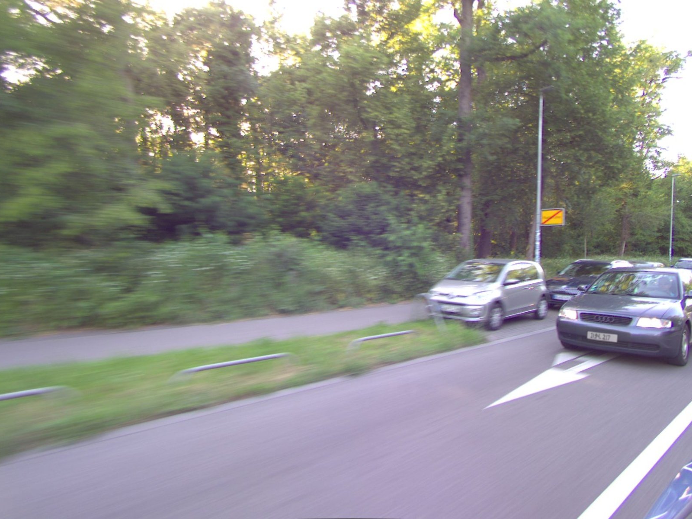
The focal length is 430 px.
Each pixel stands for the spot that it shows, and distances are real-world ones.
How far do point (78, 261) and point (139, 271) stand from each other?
1.20m

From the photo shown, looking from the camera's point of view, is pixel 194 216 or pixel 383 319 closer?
pixel 383 319

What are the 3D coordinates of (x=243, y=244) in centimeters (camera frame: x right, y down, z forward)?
(-263, -37, 1108)

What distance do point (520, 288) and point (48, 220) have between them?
10.1 metres

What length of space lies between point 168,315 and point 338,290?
4408mm

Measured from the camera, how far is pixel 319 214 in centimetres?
1643

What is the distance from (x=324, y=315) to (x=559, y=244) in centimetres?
2673

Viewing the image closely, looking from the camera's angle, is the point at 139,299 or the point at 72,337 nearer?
the point at 72,337

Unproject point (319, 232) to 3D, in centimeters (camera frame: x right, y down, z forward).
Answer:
(-88, -89, 1460)

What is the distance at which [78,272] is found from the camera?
8103 mm

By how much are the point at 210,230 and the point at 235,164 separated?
13.9 metres

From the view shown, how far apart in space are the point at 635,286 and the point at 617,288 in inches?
15.3

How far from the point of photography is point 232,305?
902 cm

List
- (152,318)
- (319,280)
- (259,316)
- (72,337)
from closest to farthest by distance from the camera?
(72,337)
(152,318)
(259,316)
(319,280)

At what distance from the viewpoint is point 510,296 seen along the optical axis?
943 cm

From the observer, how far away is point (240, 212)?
1191 centimetres

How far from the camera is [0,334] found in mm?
6968

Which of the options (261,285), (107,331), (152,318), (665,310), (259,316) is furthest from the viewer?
(261,285)

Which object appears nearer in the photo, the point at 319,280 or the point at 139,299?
the point at 139,299

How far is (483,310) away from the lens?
8840 millimetres

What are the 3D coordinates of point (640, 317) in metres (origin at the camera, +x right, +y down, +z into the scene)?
(4.30, 0.81, 6.20)

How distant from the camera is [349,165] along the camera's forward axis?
18687 mm

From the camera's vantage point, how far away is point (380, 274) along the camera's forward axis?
39.5ft
